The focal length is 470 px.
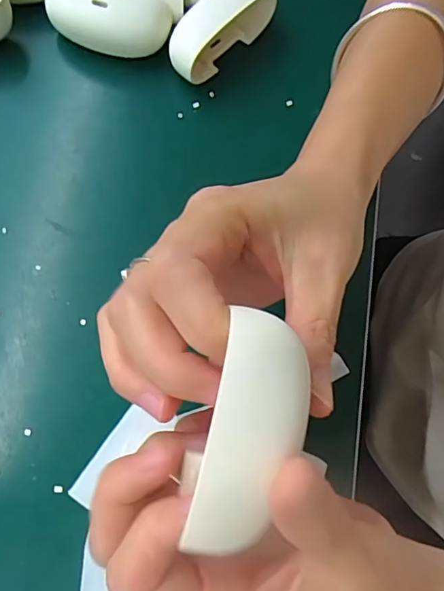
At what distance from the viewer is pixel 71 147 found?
260 mm

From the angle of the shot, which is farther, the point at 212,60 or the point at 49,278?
the point at 212,60

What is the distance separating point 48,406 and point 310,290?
142 millimetres

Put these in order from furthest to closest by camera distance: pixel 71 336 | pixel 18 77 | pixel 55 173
pixel 18 77
pixel 55 173
pixel 71 336

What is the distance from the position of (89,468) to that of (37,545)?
0.040 meters

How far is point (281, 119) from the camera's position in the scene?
11.56 inches

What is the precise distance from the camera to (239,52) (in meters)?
0.291

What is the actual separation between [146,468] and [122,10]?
244 millimetres

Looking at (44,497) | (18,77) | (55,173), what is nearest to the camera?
(44,497)

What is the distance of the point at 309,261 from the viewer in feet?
0.513

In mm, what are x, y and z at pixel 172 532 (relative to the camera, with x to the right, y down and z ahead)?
(-14, 65, 122)

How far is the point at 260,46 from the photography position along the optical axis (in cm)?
29.6

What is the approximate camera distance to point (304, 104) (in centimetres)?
29.8

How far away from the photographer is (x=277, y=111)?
0.959ft

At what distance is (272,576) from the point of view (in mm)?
133

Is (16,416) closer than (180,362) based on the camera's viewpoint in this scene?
No

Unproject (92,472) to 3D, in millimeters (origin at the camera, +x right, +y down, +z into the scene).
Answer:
(-61, 84, 211)

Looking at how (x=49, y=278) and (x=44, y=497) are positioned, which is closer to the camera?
(x=44, y=497)

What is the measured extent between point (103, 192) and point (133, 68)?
79 millimetres

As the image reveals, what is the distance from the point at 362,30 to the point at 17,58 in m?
0.195

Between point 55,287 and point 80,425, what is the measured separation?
7.1cm

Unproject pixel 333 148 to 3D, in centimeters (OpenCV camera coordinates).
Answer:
(4.5, -5.9, 19.9)

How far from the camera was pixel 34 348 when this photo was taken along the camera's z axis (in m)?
0.227
